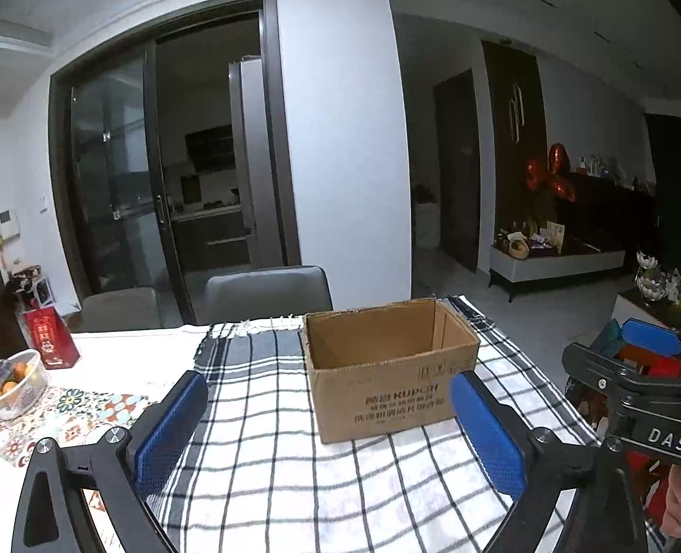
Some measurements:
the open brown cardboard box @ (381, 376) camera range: 354 millimetres
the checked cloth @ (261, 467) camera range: 357 millimetres
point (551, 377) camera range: 1341 millimetres
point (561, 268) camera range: 2195 millimetres
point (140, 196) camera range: 1398 millimetres
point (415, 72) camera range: 2932 millimetres
